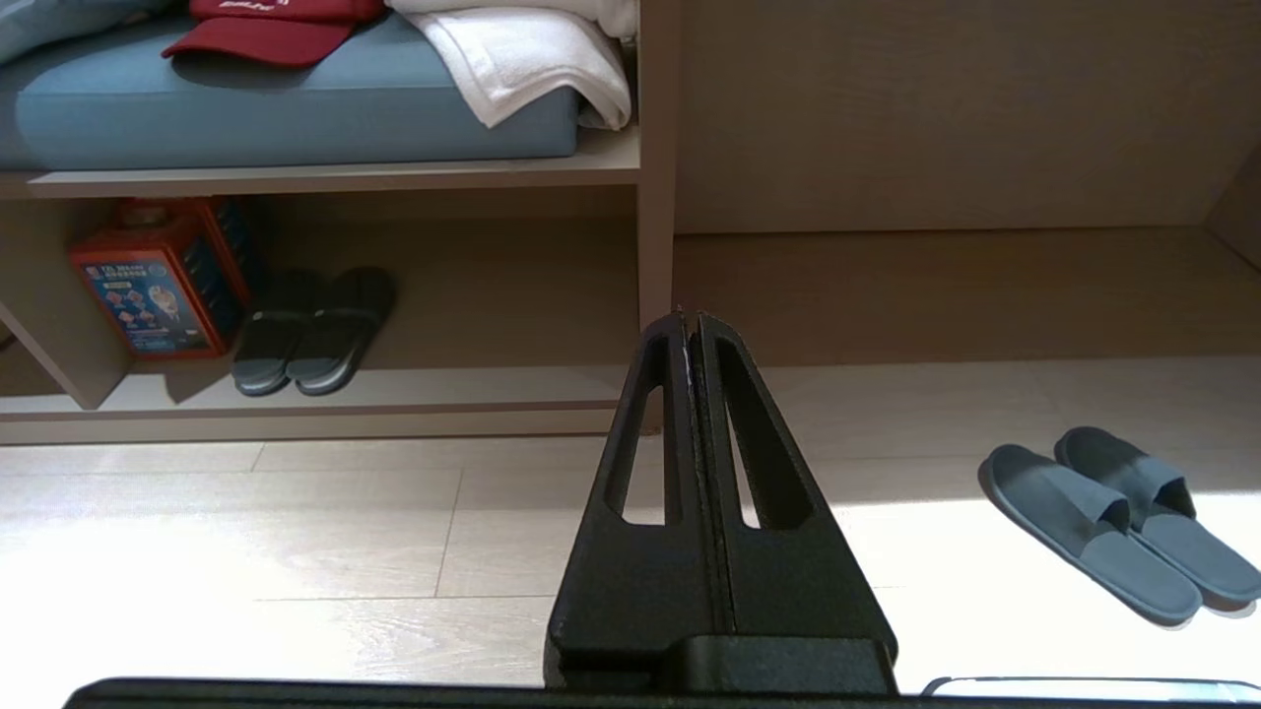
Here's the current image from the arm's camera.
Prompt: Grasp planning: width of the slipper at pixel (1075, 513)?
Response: approximately 4.1 inches

